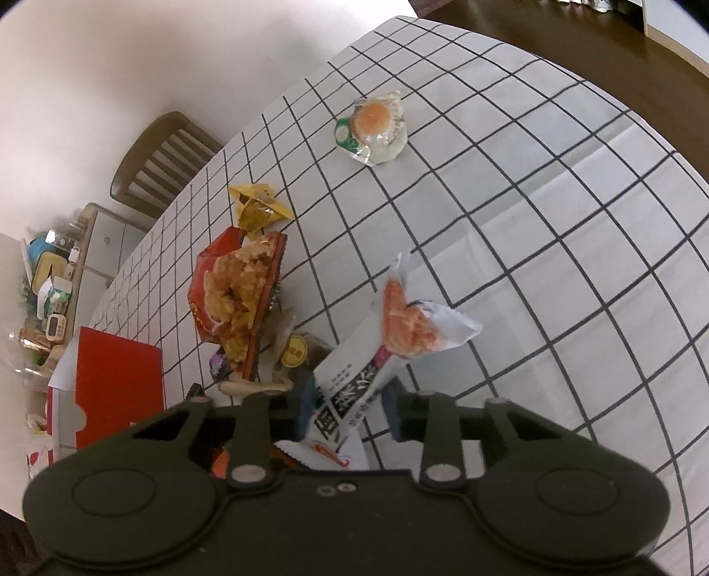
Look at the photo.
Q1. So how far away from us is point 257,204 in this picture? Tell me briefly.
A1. It's about 26 cm away.

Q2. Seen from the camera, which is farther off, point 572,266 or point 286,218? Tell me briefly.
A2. Point 286,218, it's more distant.

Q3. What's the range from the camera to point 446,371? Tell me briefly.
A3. It's about 17 cm away.

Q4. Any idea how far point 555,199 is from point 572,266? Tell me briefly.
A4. Around 4 cm, point to point.

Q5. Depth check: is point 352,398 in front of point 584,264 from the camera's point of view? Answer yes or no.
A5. yes

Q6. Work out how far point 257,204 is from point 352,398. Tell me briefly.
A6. It comes to 20 cm.

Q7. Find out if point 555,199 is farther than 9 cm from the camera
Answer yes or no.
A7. yes

